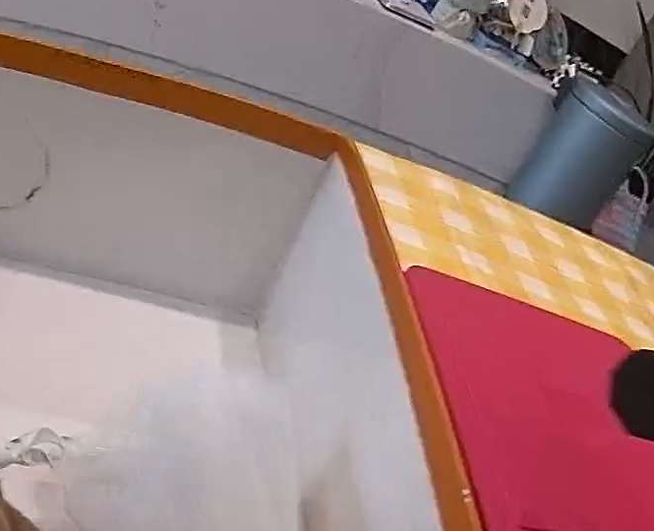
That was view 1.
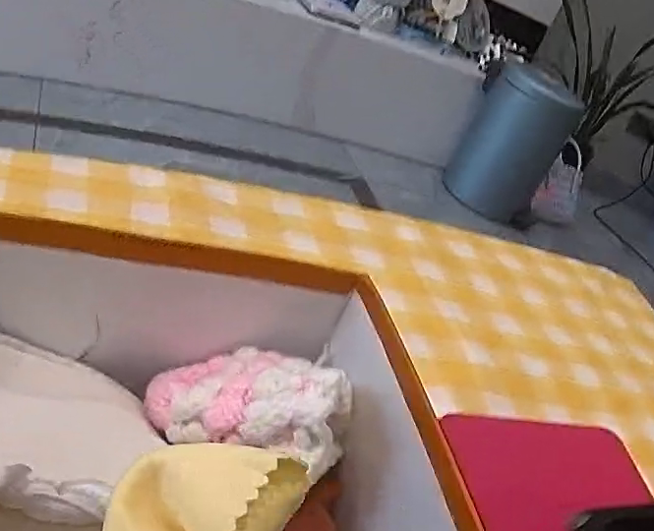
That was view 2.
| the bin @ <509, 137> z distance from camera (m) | 1.875 |
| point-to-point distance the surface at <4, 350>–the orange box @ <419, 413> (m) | 0.187 |
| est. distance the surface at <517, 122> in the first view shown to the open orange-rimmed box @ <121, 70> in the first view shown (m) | 1.775 |
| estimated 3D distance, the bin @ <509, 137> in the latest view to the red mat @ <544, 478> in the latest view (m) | 1.690 |
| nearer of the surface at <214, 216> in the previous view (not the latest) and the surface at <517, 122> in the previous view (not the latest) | surface at <214, 216> in the previous view (not the latest) |
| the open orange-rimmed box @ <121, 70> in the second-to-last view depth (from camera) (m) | 0.290 |
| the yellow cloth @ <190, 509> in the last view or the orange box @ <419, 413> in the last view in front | yellow cloth |
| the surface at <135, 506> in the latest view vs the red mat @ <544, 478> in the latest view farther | red mat @ <544, 478> in the latest view |
